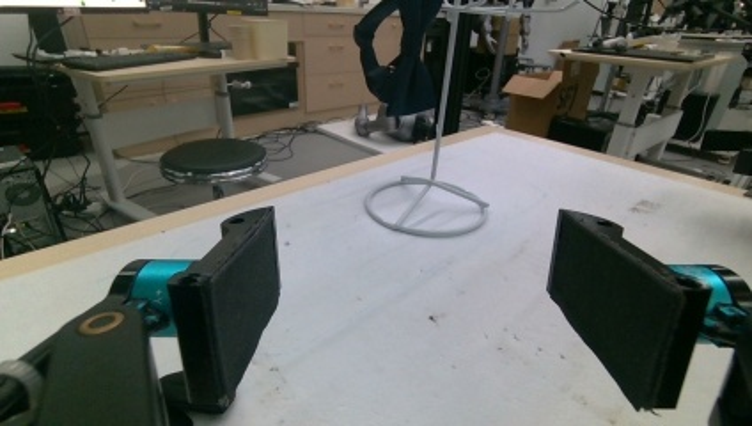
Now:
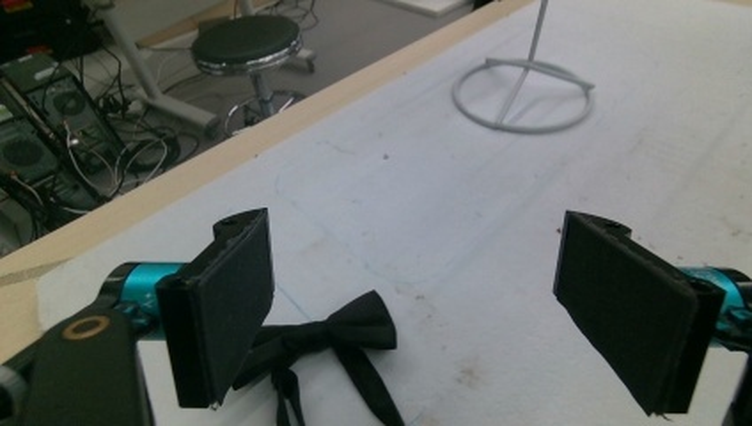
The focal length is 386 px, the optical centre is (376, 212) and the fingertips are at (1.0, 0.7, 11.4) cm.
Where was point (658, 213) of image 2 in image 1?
[527, 309]
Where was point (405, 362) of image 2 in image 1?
out of view
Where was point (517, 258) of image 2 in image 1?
[385, 339]
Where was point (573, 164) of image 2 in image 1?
[458, 263]
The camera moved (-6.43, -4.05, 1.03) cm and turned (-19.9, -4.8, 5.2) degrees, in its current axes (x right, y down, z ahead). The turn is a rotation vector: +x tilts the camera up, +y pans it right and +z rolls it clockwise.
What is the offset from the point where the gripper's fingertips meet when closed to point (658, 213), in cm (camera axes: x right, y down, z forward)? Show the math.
Match in image 1: (527, 309)
Lens distortion: small
Without the rotation = (527, 309) rotated by (19.9, 4.8, -5.2) degrees = (565, 158)
Shift in x = 565 - 658 = -93 px
Pixels from centre = 565 - 376 = 189 px
Depth = (focal length · move right - pixels from centre · move ahead) / shift = (386 · (-6.43) - 189 · 1.03) / (-93) = (-2481.98 - 194.67) / (-93) = -2676.65 / (-93) = 28.8 cm
Right of the camera ≈ 21.3 cm
Down from the camera ≈ 0.1 cm
Offset = (right, down, depth) - fingertips = (21.3, 0.1, 28.8) - (1.0, 0.7, 11.4) = (20.3, -0.6, 17.4) cm
Would the fingertips close on that exact spot? no
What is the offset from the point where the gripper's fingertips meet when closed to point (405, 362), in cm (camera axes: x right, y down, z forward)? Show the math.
Match in image 1: out of view, so can't triangulate
Depth ≈ 22.1 cm
Right of the camera = (x - centre x) · depth / focal length = (405 - 376) · 22.1 / 386 = 1.7 cm
Down from the camera = (y - centre y) · depth / focal length = (362 - 212) · 22.1 / 386 = 8.6 cm
Offset = (right, down, depth) - fingertips = (1.7, 8.6, 22.1) - (1.0, 0.7, 11.4) = (0.7, 7.9, 10.7) cm
Would the fingertips close on that exact spot? no
